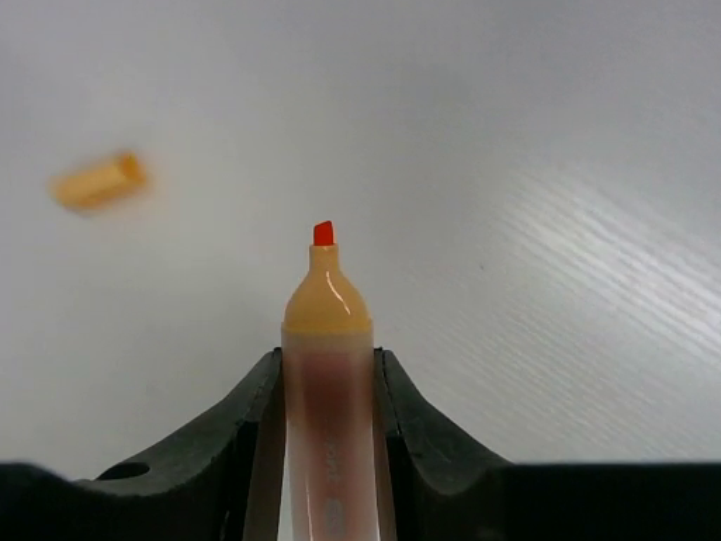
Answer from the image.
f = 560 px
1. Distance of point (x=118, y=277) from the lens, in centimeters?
Approx. 26.9 cm
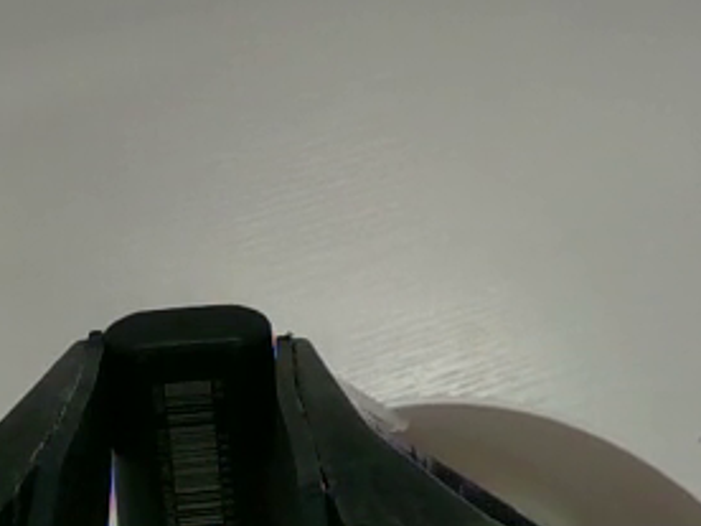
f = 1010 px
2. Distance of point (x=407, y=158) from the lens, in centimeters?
Approx. 35.1 cm
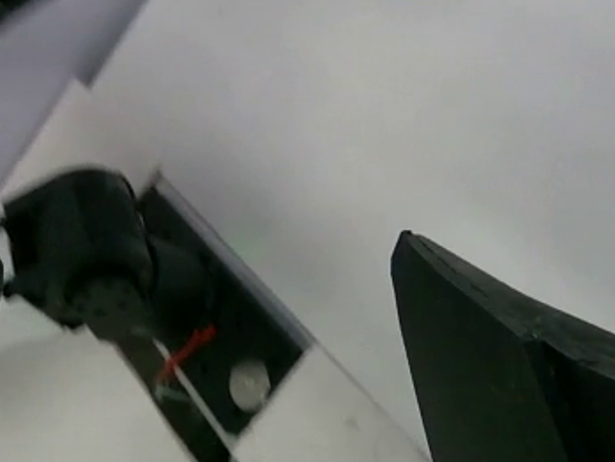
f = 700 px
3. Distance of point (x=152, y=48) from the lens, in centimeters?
Approx. 59.5 cm
